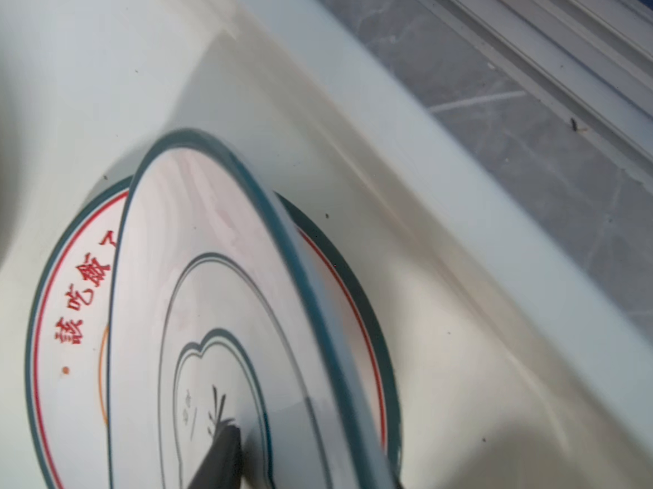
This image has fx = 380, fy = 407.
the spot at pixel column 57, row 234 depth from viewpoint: 0.189 m.
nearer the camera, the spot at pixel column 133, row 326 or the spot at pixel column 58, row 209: The spot at pixel column 133, row 326.
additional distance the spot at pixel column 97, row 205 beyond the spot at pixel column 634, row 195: 0.033 m.
